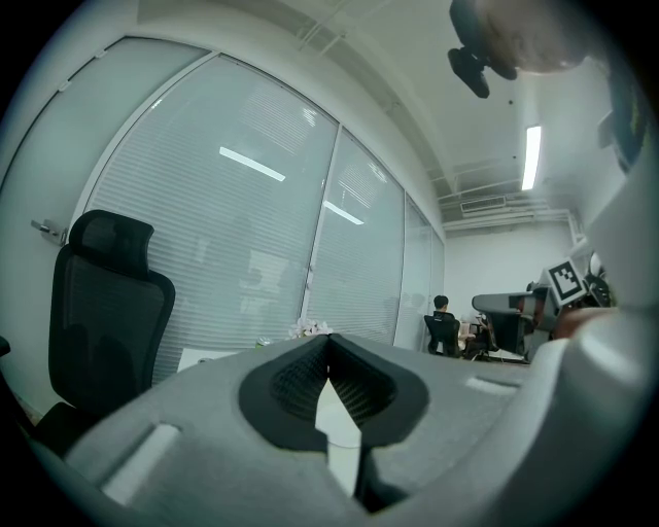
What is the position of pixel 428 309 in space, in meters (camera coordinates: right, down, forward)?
(1.518, 0.751, 2.114)

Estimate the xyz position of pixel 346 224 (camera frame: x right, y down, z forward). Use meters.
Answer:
(0.105, -0.238, 1.007)

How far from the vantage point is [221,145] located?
0.53 metres

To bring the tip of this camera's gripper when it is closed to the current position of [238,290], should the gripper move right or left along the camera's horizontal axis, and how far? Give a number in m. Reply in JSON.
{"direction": "left", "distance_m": 0.395}

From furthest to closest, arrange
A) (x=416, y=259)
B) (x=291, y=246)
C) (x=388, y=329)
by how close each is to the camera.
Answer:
(x=416, y=259)
(x=388, y=329)
(x=291, y=246)

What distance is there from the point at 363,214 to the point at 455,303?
2.99m

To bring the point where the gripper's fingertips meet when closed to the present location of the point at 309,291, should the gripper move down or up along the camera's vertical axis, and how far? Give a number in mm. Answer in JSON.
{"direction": "down", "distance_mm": 109}

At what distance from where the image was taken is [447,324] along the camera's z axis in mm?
1616

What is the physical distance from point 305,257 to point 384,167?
1.32 meters

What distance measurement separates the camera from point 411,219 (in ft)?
5.74

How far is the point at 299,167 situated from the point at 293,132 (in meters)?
0.25

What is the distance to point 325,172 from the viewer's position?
91.5cm

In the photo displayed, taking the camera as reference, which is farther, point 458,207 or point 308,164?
point 458,207

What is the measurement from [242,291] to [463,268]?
383.0 cm

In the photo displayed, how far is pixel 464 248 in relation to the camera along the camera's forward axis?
2.80 m

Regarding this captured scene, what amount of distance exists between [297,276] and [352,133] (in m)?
1.28

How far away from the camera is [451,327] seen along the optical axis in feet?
5.15

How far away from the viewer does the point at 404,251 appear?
5.069ft

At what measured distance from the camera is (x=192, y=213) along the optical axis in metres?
0.48

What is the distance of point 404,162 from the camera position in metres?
1.80

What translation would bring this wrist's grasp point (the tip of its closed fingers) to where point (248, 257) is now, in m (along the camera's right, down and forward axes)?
(-0.361, -0.067, 0.516)

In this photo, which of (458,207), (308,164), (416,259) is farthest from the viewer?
(458,207)

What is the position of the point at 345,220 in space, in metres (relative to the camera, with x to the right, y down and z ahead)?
(0.098, -0.266, 1.005)

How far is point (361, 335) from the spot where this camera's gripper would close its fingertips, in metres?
1.10

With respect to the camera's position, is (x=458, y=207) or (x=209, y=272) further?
(x=458, y=207)

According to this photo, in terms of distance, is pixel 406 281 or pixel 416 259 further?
pixel 416 259

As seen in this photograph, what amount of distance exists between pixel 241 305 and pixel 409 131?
3.04m
